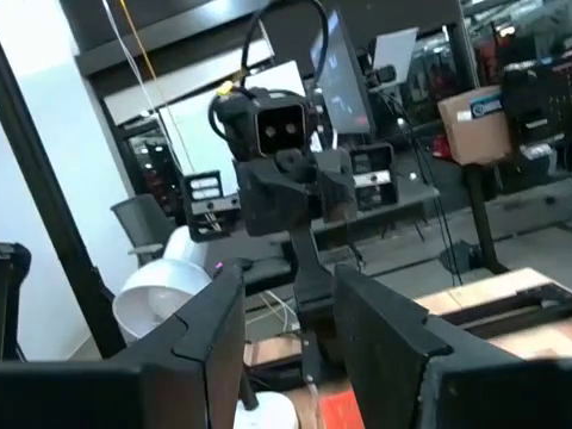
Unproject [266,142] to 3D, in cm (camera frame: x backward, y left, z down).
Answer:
(-33.9, 1.8, -6.3)

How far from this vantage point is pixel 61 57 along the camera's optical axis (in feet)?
10.22

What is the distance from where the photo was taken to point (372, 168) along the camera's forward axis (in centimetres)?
34.9

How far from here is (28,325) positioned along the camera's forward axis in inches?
96.79

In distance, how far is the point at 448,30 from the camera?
3.42m

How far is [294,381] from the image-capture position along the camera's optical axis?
639 millimetres

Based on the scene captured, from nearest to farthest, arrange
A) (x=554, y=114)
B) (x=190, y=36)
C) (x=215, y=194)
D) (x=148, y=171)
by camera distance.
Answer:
(x=215, y=194) → (x=554, y=114) → (x=190, y=36) → (x=148, y=171)

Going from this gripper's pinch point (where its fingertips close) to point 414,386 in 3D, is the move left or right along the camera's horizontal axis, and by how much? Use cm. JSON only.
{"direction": "right", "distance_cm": 1.8}

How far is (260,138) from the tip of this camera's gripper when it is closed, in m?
0.24

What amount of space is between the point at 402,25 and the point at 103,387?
3.76 m

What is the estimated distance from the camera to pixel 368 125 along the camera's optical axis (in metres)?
1.04

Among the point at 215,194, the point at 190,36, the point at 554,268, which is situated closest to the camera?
the point at 215,194

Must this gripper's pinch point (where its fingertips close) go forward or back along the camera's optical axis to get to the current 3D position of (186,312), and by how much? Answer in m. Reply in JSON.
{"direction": "back", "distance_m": 0.037}

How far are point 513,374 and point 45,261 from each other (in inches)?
124.43

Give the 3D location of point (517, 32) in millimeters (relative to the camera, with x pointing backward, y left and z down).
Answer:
(-3434, -1982, -1562)

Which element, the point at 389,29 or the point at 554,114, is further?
the point at 389,29

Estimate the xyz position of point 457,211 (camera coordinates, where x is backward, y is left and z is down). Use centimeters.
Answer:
(-353.0, -150.7, -2.6)

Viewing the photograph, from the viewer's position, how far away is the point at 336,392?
606 mm

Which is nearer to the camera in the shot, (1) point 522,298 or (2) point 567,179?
(1) point 522,298

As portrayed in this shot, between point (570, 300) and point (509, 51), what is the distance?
140.62 inches

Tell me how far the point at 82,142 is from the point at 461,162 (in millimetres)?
2860

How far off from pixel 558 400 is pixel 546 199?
12.998ft

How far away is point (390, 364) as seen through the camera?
72mm

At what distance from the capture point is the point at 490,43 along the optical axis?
11.406 feet

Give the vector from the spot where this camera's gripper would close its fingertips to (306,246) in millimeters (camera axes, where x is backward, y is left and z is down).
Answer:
(-548, -31, 35)

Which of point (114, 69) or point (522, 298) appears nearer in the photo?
point (522, 298)

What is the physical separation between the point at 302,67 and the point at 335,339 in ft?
9.96
